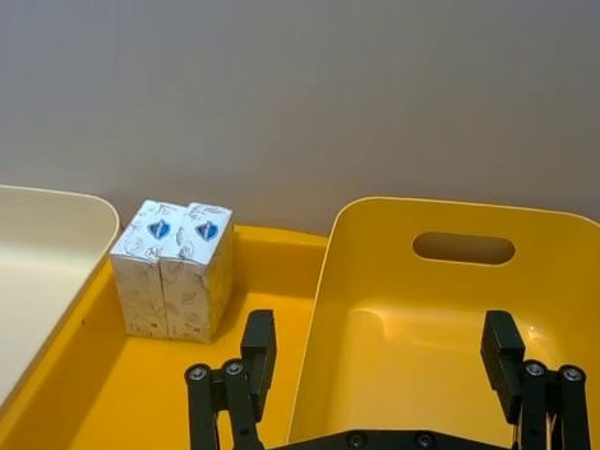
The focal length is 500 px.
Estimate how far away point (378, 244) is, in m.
0.405
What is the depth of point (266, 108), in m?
0.356
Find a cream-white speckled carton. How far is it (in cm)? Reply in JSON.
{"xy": [195, 261], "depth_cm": 34.7}
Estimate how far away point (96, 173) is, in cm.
41.8
